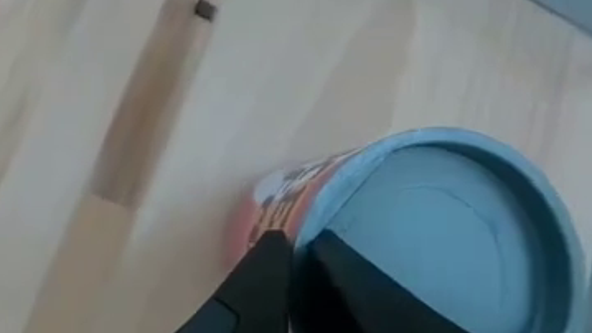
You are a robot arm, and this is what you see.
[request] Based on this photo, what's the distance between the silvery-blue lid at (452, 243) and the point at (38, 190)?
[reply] It comes to 24.8 centimeters.
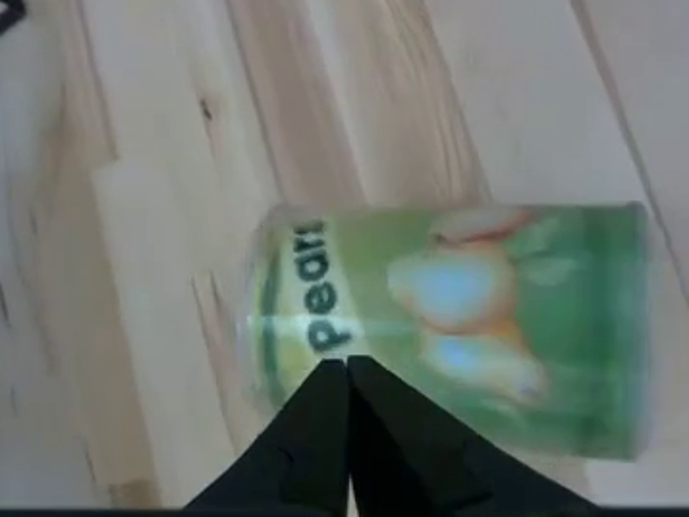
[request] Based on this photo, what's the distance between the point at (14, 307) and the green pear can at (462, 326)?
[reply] It comes to 25.5 centimeters.
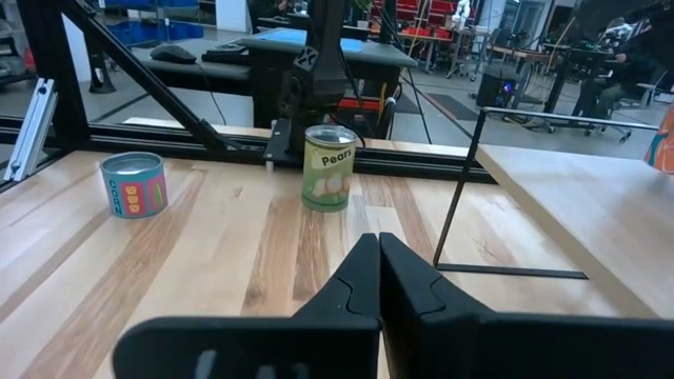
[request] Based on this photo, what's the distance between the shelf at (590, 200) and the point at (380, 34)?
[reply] It comes to 120.2 centimeters.
